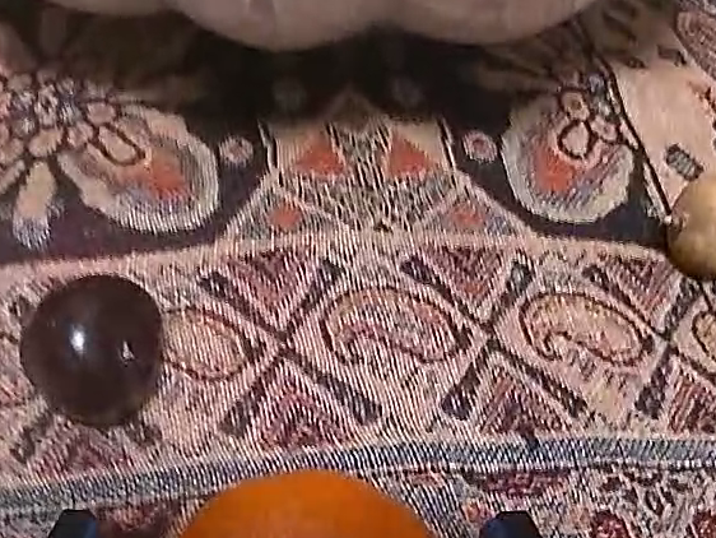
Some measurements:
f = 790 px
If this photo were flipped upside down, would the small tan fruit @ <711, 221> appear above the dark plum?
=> no
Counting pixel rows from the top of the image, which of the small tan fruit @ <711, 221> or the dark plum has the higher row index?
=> the dark plum
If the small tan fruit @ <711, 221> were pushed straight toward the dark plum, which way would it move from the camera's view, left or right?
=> left
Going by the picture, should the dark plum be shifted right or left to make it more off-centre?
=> left
